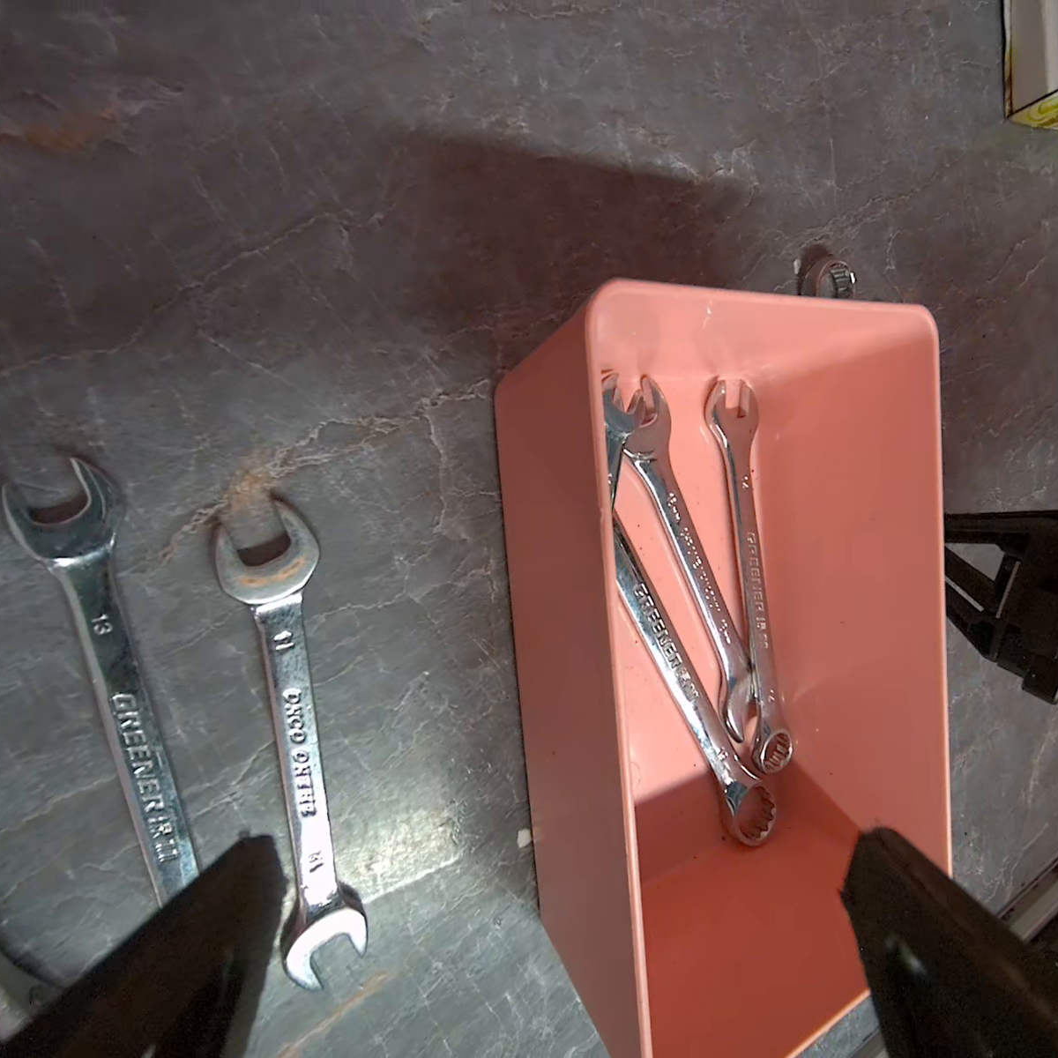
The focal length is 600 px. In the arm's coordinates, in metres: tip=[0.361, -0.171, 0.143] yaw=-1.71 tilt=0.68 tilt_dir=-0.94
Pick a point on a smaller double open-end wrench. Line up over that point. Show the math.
Smaller double open-end wrench: pixel (294, 716)
Going straight down, the gripper lands at: (380, 672)
Gap right in the picture ≈ -0.028 m
Gap up in the picture ≈ -0.009 m
Picture right, in the arm's axes = (cos(yaw), sin(yaw)) = (cos(-1.71), sin(-1.71)) = (-0.139, -0.990)
Picture up, in the arm's axes = (-sin(yaw), cos(yaw)) = (0.990, -0.139)
Move = gap right × picture right + gap up × picture up = -0.028 × (-0.139, -0.990) + (-0.009) × (0.990, -0.139) = (-0.005, 0.029) m
Target = tip + move = (0.361, -0.171) + (-0.005, 0.029) = (0.356, -0.142) m
Length of the move = √((-0.005)² + 0.029²) = 0.029 m
Lined up to begin with (within 0.02 m)? 0.029 ≥ 0.02, so no
